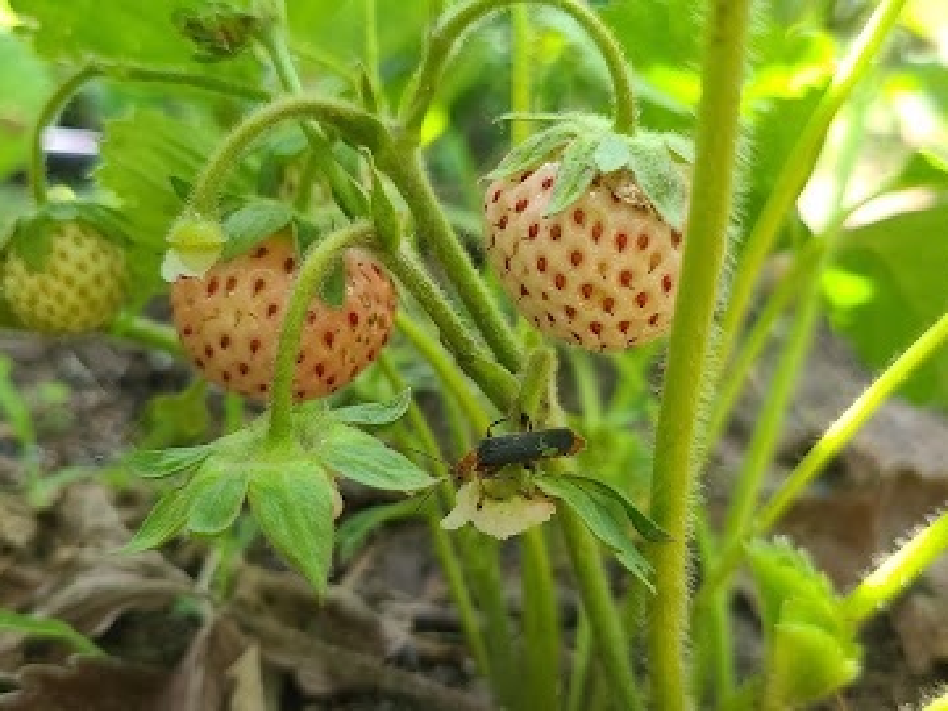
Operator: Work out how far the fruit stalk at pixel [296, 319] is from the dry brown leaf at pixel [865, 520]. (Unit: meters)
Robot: ~0.170 m
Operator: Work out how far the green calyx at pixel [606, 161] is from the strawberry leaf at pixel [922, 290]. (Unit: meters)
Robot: ~0.112 m
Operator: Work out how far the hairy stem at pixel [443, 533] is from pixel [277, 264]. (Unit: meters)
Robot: ~0.078 m
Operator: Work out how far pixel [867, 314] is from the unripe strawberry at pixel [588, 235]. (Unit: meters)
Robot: ~0.121 m
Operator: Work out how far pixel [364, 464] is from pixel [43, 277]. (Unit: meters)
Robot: ~0.069 m
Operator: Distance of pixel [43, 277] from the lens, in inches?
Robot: ~12.3 in
